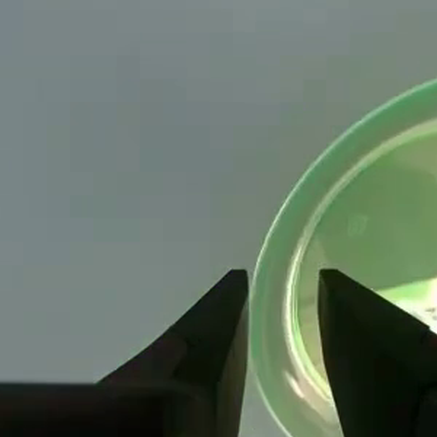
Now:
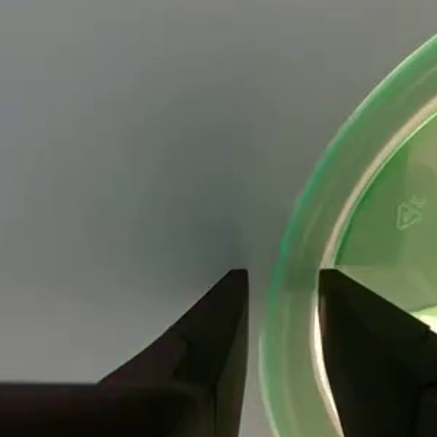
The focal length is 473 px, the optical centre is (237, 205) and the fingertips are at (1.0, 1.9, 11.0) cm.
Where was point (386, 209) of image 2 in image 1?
[339, 224]
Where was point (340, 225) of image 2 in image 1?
[305, 235]
